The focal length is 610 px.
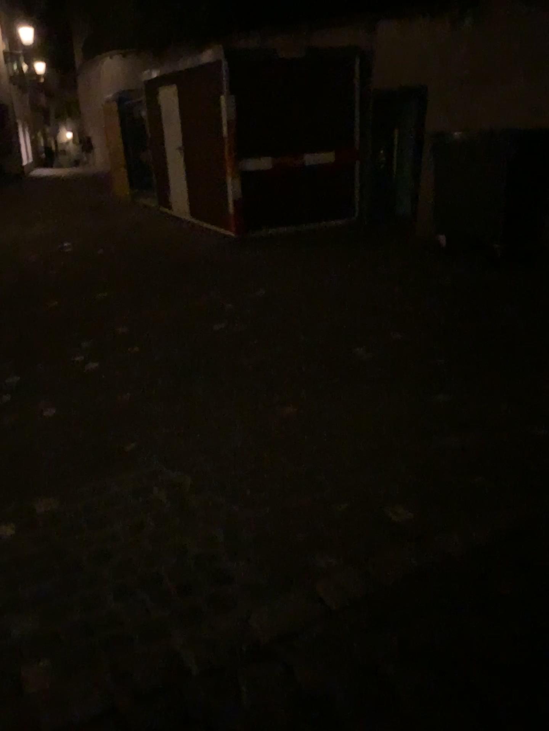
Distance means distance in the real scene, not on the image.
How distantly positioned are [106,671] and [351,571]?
0.87m

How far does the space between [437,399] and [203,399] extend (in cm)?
136

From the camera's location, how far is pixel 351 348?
14.3ft

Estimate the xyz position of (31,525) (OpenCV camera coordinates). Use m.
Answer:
(-0.98, 0.68, 2.50)

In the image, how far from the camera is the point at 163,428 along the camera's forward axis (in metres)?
3.34

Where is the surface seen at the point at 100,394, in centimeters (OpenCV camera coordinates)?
(-109, 23, 387)

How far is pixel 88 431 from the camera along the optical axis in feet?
11.0

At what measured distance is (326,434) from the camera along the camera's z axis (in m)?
3.17

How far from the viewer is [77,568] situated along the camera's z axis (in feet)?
7.36

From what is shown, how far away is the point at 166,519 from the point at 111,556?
0.94ft

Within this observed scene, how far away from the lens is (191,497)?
2.67m

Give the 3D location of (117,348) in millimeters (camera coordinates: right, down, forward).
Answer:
(-1208, -71, 4758)

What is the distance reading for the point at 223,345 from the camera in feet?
15.2

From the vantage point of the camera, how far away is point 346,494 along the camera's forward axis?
2646 mm

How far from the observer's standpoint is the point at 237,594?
2.09 meters
